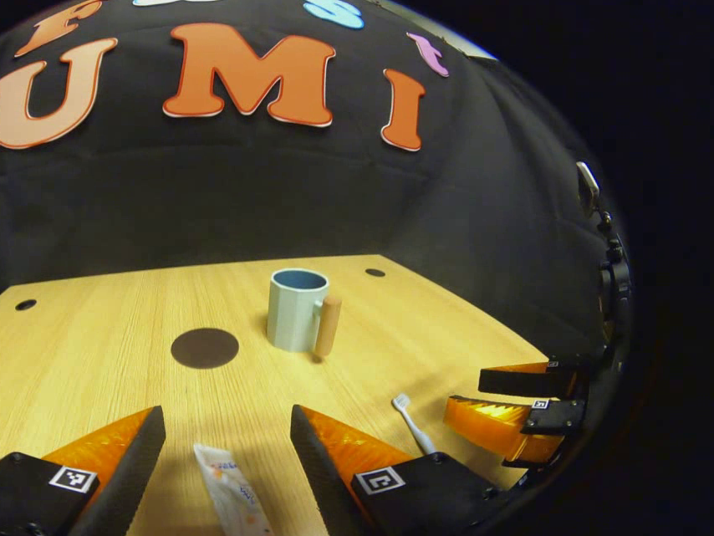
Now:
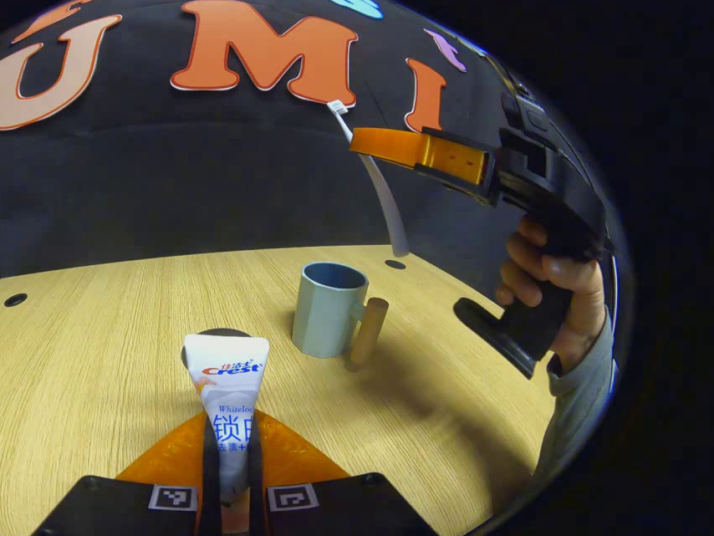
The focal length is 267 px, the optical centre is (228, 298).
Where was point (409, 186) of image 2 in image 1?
[388, 198]
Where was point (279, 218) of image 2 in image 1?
[264, 232]
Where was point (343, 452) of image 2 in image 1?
hidden
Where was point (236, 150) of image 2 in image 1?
[223, 170]
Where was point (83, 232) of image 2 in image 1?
[86, 245]
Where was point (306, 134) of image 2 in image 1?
[285, 153]
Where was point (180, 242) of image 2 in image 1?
[174, 254]
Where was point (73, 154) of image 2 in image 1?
[78, 174]
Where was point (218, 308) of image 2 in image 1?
[205, 311]
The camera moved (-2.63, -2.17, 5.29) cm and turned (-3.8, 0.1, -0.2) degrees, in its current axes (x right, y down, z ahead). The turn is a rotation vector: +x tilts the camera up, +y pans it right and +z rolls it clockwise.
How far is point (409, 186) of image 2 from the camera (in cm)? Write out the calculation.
Same point in image 1: (388, 198)
Lens distortion: too large to triangulate
Depth ~ 52.6 cm
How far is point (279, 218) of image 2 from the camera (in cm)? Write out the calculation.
Same point in image 1: (264, 232)
Lens distortion: too large to triangulate
Depth ~ 57.2 cm
